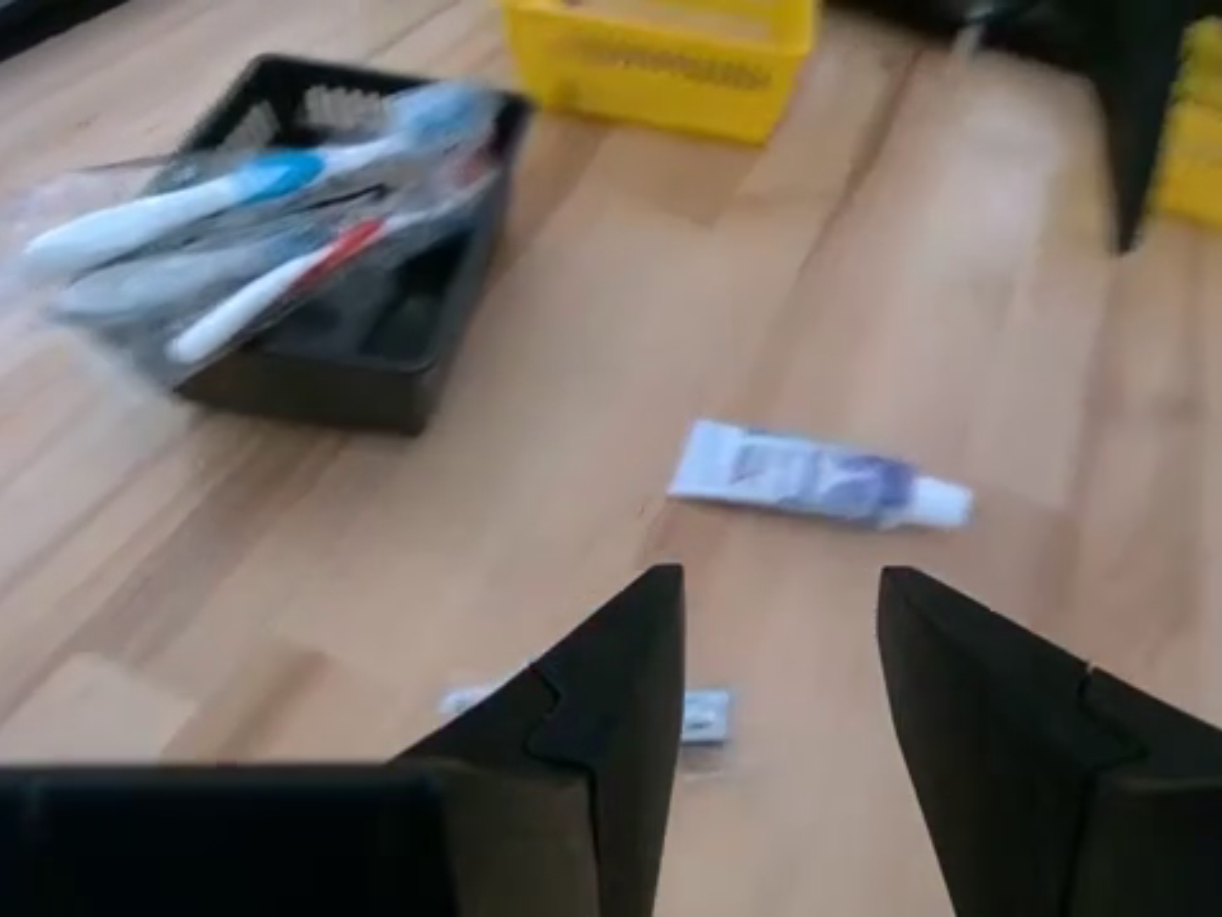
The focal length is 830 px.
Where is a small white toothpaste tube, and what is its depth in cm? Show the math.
Position in the image: (747, 467)
Edges: (683, 457), (970, 499)
Apparent span = √((970 − 683)² + (499 − 457)²) = 290 px
Real span ≈ 10.1 cm
Distance = focal length × real span ÷ apparent span = 830 × 10.1 ÷ 290 = 28.9 cm
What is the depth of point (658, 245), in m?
0.368
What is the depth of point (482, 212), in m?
0.290
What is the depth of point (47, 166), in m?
0.347
